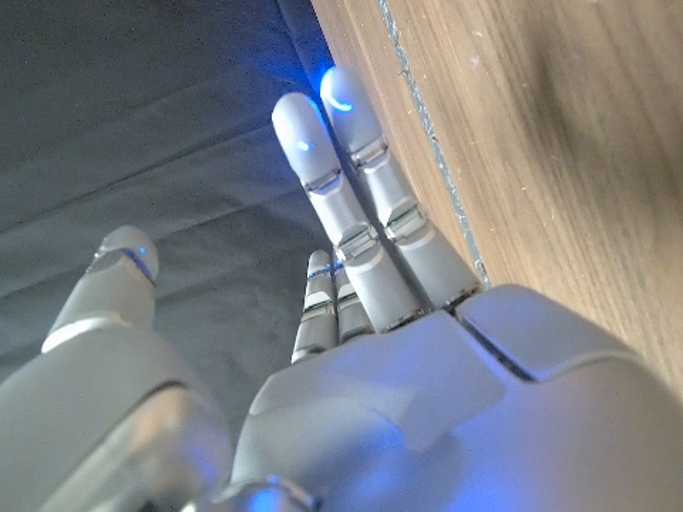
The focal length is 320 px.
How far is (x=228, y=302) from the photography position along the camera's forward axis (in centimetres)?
51.2

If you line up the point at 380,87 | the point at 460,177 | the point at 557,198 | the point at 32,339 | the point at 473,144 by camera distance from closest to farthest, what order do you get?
the point at 557,198
the point at 473,144
the point at 460,177
the point at 380,87
the point at 32,339

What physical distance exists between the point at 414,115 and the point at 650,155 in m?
0.207

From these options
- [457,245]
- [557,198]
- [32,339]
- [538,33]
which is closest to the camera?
[538,33]

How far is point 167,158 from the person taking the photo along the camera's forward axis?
1.668 ft

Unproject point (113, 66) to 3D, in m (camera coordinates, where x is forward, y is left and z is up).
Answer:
(0.504, 0.353, 0.270)

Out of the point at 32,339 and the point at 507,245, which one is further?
the point at 32,339

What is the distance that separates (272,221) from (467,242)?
32.9 cm

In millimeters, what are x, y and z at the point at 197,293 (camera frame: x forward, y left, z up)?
(508, 229, -55)

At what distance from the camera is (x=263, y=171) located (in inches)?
20.49

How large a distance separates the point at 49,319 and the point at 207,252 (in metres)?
0.249

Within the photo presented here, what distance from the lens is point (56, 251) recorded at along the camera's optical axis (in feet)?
1.616

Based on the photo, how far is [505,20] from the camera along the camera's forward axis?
149 mm

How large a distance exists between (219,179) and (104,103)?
0.202 metres

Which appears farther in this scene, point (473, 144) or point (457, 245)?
point (457, 245)

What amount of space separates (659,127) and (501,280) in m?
0.158

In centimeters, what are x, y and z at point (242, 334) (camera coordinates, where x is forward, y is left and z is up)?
(51.3, 15.9, -11.7)

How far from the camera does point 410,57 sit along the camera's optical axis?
0.258 metres

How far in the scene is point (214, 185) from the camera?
0.514 metres

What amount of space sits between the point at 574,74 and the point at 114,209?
580 mm

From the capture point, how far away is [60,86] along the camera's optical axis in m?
0.498

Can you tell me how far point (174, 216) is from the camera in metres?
0.508

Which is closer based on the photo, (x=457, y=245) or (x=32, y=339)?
(x=457, y=245)
